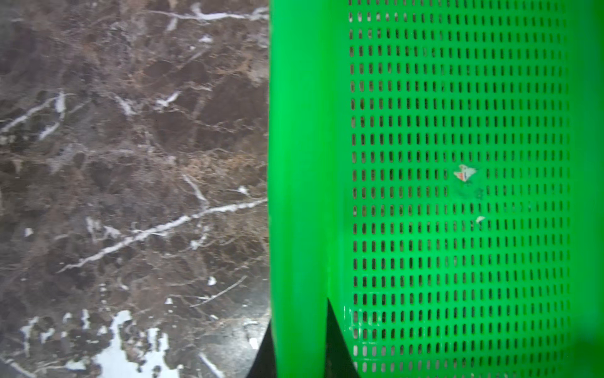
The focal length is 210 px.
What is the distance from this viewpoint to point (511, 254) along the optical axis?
15.7 centimetres

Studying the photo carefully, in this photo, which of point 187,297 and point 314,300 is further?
point 187,297

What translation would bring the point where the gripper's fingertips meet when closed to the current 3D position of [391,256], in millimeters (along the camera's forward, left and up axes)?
(61, -68, 4)

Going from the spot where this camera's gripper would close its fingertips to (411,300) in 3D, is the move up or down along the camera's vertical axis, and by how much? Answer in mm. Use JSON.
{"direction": "down", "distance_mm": 27}

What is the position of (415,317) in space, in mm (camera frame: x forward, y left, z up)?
(156, -84, -88)

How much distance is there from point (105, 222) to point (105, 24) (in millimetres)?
199

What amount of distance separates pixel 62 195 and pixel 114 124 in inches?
3.84

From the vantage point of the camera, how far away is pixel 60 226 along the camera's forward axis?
0.773 ft

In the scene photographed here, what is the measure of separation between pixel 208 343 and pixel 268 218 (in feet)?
0.431

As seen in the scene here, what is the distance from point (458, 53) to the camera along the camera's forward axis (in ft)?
0.519

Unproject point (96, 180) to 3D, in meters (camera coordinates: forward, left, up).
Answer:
(0.229, 0.221, 0.010)

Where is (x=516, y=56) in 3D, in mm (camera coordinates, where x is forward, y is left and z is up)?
(156, -159, 92)

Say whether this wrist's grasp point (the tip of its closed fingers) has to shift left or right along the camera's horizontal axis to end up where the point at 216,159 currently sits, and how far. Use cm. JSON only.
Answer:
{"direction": "left", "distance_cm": 8.2}

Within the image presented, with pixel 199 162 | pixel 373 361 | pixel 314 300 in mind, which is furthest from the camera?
pixel 199 162

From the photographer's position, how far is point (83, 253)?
0.231 metres

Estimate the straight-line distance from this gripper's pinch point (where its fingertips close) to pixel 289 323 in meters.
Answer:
0.042

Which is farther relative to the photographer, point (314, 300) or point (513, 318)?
point (513, 318)

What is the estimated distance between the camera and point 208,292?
0.209 m

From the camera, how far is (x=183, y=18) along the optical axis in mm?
213

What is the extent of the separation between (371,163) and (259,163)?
0.337 ft

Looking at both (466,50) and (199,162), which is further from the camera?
(199,162)

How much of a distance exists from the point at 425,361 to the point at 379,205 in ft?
0.368

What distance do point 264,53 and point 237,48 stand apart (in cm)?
2.7

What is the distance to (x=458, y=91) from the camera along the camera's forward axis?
0.513 ft

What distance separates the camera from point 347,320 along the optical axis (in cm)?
15.4

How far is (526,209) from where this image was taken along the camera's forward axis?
157 mm

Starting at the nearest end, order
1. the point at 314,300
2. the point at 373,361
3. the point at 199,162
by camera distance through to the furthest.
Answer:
the point at 314,300
the point at 373,361
the point at 199,162
